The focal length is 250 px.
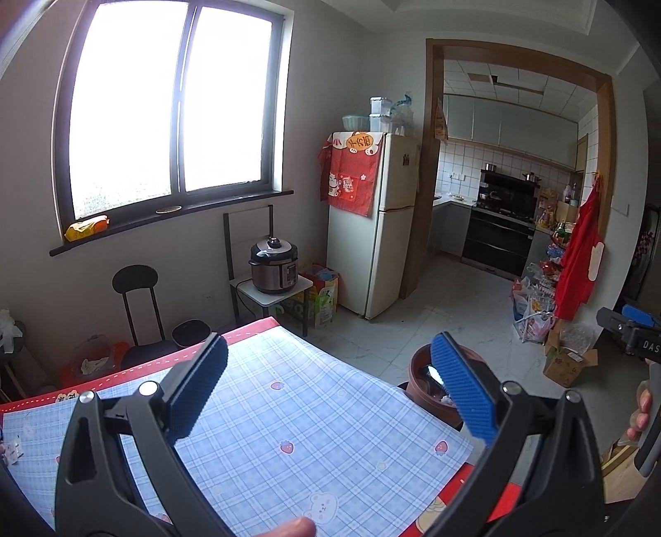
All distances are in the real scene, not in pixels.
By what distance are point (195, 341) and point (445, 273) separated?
2.665 metres

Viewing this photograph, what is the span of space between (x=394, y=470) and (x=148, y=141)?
1.643 metres

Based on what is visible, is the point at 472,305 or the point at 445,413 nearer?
the point at 445,413

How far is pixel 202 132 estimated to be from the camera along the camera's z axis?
4.017ft

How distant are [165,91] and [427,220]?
87.62 inches

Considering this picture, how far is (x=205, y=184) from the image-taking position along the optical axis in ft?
4.547

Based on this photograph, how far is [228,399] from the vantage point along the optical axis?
465mm

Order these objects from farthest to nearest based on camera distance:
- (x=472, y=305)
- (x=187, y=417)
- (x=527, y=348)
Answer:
(x=472, y=305)
(x=527, y=348)
(x=187, y=417)

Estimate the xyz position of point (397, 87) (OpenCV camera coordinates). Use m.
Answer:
(0.547, -1.463, 1.664)

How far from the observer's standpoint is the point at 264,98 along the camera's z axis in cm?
145.2

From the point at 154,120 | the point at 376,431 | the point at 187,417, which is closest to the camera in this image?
the point at 187,417

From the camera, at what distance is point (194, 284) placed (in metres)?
1.369

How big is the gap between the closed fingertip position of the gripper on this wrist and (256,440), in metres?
0.419

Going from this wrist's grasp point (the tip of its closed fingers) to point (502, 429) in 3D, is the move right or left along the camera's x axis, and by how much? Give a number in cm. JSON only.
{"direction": "right", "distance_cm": 4.8}

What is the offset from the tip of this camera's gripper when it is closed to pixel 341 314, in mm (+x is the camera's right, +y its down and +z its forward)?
(84, 359, 1877)

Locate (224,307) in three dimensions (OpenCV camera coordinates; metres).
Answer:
(-0.720, 0.280, 1.596)

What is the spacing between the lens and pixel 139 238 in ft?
3.334

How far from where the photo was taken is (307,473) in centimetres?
33.4

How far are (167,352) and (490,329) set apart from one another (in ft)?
7.643

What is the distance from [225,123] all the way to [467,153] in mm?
3301

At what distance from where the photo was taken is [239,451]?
0.357 m

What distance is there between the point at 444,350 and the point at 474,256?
3491 mm

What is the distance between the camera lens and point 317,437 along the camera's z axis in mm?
408

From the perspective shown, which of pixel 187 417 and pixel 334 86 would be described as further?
pixel 334 86

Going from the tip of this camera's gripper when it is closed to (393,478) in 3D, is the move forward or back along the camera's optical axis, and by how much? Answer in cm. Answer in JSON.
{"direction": "forward", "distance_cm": 19.1}

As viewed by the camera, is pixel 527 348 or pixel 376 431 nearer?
pixel 376 431

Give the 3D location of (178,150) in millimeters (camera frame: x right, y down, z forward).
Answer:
(-854, -645, 1134)
